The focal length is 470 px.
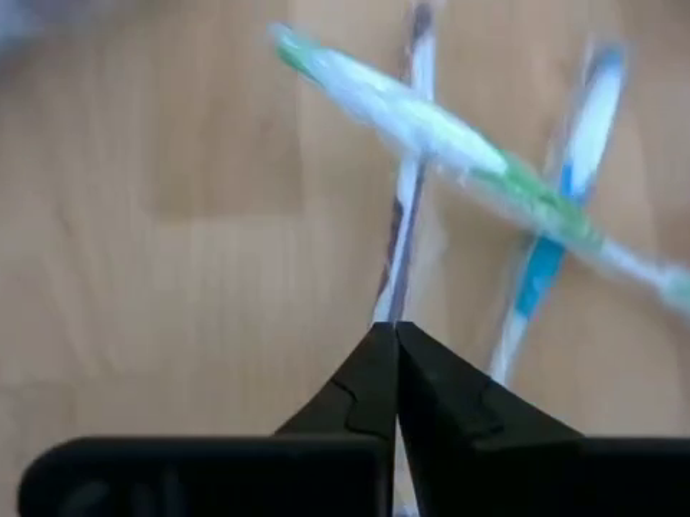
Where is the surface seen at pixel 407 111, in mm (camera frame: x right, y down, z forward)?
(17, -40, 125)

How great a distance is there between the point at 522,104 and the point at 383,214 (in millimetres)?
76

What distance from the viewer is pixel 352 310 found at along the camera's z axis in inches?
5.95

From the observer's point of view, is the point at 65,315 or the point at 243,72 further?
the point at 243,72

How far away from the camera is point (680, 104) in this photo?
0.659 feet

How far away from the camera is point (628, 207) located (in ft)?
0.606

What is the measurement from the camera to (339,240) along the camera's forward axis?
15.4 centimetres

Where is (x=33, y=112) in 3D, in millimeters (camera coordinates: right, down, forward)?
(-93, -44, 139)

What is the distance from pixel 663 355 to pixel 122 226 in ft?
0.649

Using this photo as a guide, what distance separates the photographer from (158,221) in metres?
0.142

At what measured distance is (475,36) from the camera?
18.1 cm

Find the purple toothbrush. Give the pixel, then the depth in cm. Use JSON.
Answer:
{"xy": [404, 216], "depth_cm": 16.1}

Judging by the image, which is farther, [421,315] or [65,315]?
[421,315]

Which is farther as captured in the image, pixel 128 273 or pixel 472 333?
pixel 472 333

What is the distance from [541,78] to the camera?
0.609 feet

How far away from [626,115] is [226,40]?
0.531 feet

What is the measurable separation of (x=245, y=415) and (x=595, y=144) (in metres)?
0.159

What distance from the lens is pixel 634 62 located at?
19.9 centimetres
